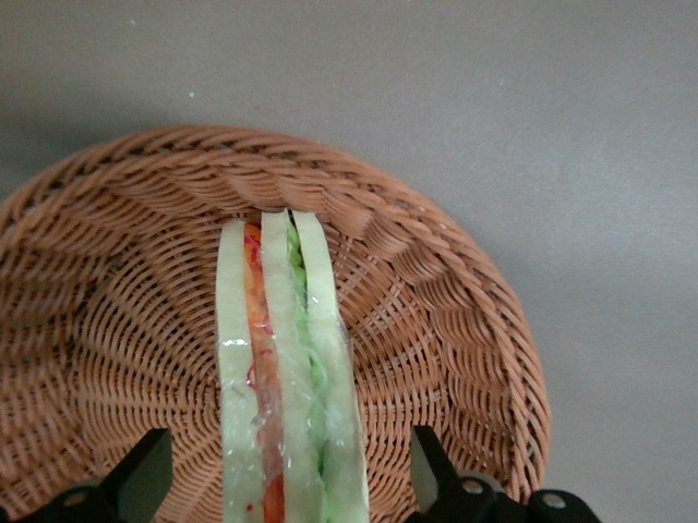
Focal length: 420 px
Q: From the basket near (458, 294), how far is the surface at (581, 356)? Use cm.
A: 10.6
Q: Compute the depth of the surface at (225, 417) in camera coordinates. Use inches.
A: 6.3
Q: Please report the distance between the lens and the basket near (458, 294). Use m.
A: 0.194
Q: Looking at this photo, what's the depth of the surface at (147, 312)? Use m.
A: 0.227
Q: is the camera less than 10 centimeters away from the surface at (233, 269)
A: nope
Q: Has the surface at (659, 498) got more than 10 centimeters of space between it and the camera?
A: yep
